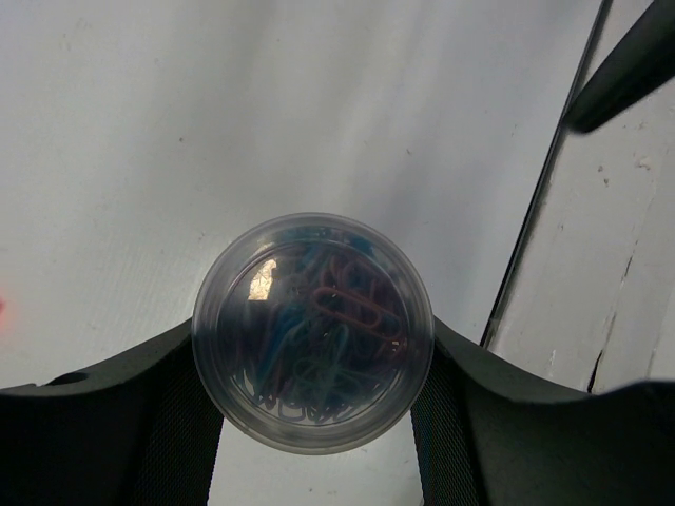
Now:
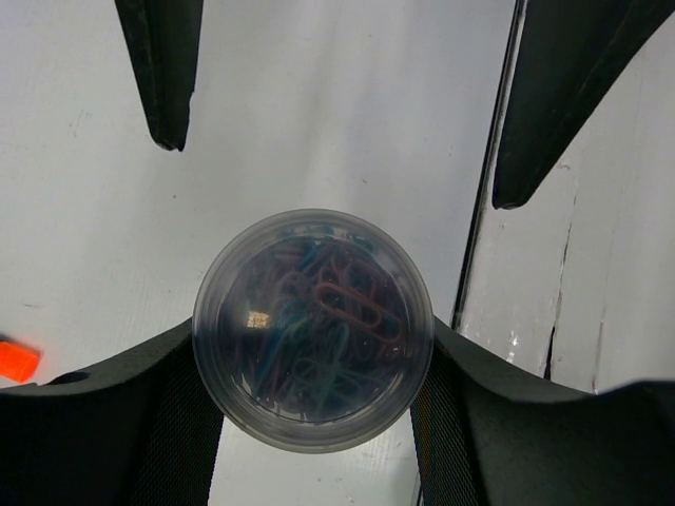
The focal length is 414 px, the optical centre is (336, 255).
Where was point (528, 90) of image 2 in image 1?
moved
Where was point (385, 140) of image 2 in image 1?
[439, 107]
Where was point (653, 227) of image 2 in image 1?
out of view
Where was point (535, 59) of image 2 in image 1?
moved
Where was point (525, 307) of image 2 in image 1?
[573, 324]
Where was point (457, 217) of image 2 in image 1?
[510, 209]
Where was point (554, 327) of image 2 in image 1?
[602, 351]
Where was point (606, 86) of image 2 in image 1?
moved
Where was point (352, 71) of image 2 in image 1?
[412, 17]
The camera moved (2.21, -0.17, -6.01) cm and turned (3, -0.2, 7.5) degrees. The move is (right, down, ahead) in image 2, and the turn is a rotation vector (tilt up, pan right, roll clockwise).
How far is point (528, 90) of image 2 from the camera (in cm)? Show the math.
Match in image 1: it moved, so can't triangulate
Depth by eye ≈ 9.7 cm
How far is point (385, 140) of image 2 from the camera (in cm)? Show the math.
Match in image 1: (439, 107)
Lens distortion: small
Without the rotation = (439, 107) rotated by (-3, 0.2, -7.5) degrees = (420, 119)
Disparity in x = 420 - 385 = 35 px
Pixels from centre = 420 - 336 = 84 px
Depth = (focal length × move right - pixels from centre × move ahead) / disparity = (414 × 2.21 - 84 × (-6.01)) / 35 = (914.94 - (-504.84)) / 35 = 1419.78 / 35 = 40.6 cm
